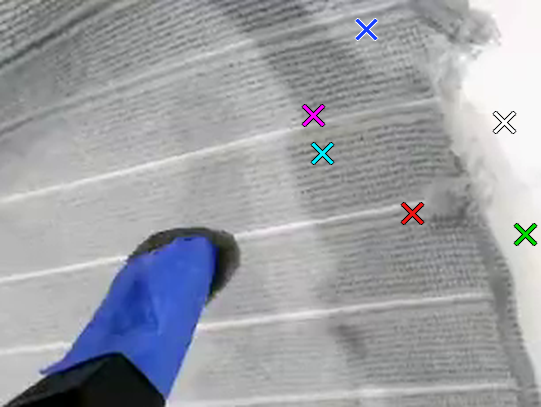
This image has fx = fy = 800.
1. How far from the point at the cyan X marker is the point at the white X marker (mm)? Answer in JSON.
{"estimate_mm": 38}
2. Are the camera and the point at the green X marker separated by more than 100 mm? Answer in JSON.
{"estimate": true}
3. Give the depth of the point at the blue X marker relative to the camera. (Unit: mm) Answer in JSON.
{"estimate_mm": 148}
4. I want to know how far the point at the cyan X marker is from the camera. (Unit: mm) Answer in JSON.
{"estimate_mm": 157}
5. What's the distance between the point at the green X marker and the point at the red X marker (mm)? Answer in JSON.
{"estimate_mm": 28}
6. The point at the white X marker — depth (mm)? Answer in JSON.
{"estimate_mm": 162}
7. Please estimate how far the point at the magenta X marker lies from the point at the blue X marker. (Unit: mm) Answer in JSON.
{"estimate_mm": 20}
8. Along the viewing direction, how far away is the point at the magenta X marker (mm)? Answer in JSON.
{"estimate_mm": 156}
